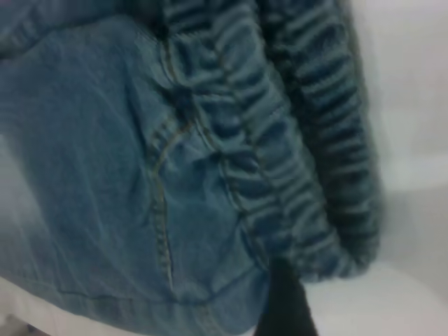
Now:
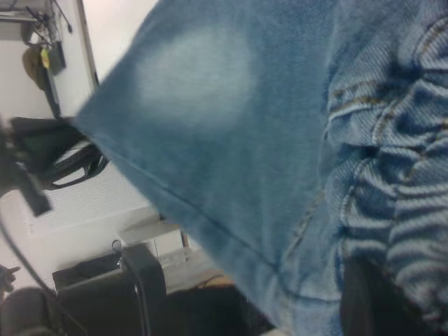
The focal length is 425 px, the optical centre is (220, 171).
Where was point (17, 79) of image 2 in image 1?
out of view
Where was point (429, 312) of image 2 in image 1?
on the gripper
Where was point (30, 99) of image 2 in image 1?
out of view
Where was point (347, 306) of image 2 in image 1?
on the gripper
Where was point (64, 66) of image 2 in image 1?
out of view
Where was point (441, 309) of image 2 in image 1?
on the gripper
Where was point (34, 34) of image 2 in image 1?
out of view
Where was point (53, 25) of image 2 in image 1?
out of view
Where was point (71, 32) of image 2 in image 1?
out of view
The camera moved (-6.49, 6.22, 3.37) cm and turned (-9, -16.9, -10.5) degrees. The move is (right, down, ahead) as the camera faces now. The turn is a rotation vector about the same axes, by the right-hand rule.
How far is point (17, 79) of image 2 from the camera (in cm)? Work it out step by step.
Match in image 1: out of view, so can't triangulate
Depth by eye ≈ 261.9 cm
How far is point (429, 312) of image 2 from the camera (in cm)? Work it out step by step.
Match in image 1: it moves with the camera, so can't triangulate
Depth by eye ≈ 11.0 cm
